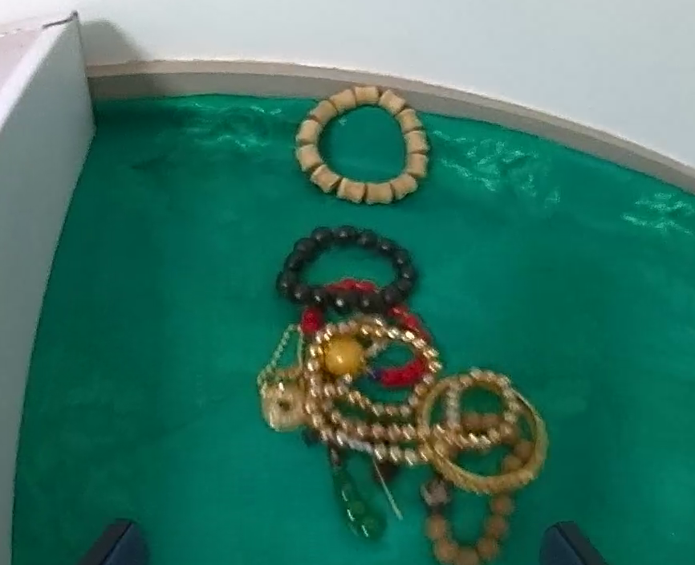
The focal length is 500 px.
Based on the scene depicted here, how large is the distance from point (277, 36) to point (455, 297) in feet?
0.698

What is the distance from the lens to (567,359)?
0.283 meters

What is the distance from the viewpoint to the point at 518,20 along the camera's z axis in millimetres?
305

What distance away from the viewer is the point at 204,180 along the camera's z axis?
31.0 centimetres

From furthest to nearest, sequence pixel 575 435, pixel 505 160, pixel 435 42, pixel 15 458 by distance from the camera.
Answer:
pixel 505 160 → pixel 435 42 → pixel 575 435 → pixel 15 458

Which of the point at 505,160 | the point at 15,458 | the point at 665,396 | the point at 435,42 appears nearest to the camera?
the point at 15,458

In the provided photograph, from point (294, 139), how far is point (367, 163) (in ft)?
0.174

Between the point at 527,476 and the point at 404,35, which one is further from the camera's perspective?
the point at 404,35

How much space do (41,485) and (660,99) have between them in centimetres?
50.9

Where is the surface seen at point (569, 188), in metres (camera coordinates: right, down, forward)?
(0.175, -0.082, 0.367)

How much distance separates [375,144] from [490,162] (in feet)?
0.282

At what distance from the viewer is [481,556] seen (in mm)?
200

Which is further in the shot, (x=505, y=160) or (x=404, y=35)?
(x=505, y=160)

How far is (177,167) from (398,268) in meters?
0.160

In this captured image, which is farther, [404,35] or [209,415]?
[404,35]

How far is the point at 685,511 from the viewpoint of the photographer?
0.780ft

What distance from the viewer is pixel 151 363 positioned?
0.231 metres

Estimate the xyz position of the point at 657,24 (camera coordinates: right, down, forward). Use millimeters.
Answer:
(233, -215, 291)

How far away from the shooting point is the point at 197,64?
0.316 metres

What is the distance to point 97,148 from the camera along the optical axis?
1.026 feet

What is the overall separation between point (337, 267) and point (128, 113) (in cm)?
19.3

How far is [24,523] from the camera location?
17.2 cm

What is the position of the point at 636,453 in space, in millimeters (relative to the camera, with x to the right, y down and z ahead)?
(180, 96, 255)
